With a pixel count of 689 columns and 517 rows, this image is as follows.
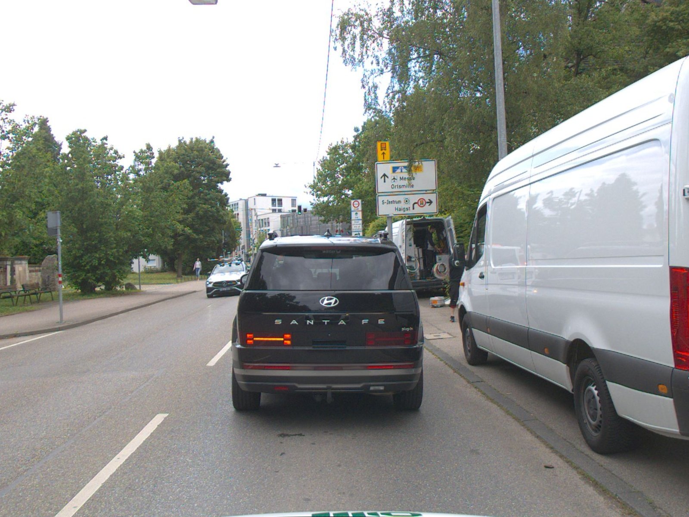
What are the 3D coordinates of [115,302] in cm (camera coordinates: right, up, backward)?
(-922, -170, -2783)

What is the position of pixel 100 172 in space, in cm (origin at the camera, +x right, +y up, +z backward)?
(-1140, 384, -3225)

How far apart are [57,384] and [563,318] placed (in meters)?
6.35

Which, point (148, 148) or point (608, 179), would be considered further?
point (148, 148)

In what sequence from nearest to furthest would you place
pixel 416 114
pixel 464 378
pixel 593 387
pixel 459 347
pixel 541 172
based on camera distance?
pixel 593 387
pixel 541 172
pixel 464 378
pixel 459 347
pixel 416 114

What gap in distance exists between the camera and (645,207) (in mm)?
4559

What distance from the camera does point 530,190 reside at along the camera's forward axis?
6992 mm

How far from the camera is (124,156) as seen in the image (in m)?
32.6

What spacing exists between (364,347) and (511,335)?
2.15 metres

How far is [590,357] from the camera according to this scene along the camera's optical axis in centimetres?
592

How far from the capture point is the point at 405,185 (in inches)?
904

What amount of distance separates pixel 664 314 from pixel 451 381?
4459mm

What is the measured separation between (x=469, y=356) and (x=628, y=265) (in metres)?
5.60

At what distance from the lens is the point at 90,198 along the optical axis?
3044cm

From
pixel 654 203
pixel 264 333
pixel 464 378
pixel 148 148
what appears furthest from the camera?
pixel 148 148

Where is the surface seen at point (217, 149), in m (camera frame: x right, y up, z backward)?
(-11.24, 9.23, -61.39)

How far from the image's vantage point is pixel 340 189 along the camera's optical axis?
63.3 metres

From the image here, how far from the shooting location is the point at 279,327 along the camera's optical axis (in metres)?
6.04

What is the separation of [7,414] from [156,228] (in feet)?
95.5

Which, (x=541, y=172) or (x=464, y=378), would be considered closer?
(x=541, y=172)

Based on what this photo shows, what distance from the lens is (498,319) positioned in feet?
26.6

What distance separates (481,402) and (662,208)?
3678 mm

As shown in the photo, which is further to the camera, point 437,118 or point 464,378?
point 437,118
